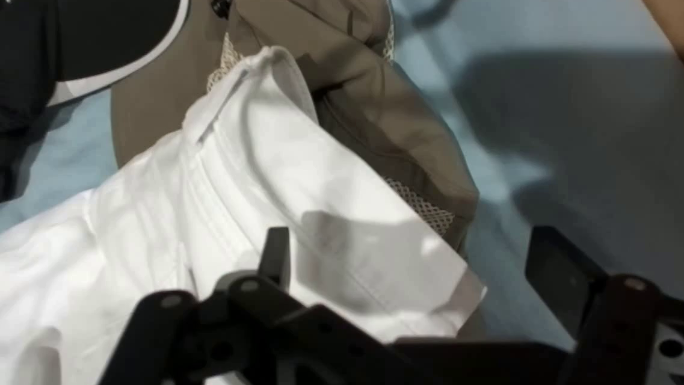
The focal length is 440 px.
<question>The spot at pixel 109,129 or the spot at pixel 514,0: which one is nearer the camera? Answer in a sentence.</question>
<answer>Of the spot at pixel 109,129 and the spot at pixel 514,0, nearest the camera position is the spot at pixel 514,0.</answer>
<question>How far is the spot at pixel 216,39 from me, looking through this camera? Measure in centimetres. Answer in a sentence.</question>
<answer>The distance between the lens and the spot at pixel 216,39 is 27.6 cm.</answer>
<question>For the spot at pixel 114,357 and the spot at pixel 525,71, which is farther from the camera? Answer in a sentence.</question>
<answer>In terms of distance to the camera, between the spot at pixel 114,357 and the spot at pixel 525,71 the larger belongs to the spot at pixel 525,71.</answer>
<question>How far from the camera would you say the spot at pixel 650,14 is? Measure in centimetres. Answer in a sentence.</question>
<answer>Seen from the camera, the spot at pixel 650,14 lies at a depth of 22.7 cm.</answer>
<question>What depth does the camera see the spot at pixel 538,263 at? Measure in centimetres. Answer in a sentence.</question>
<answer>From the lens, the spot at pixel 538,263 is about 15.7 cm away.</answer>
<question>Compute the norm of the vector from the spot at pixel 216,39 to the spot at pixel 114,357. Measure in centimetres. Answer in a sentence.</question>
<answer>The real-world distance between the spot at pixel 216,39 and the spot at pixel 114,357 is approximately 23.1 cm.</answer>
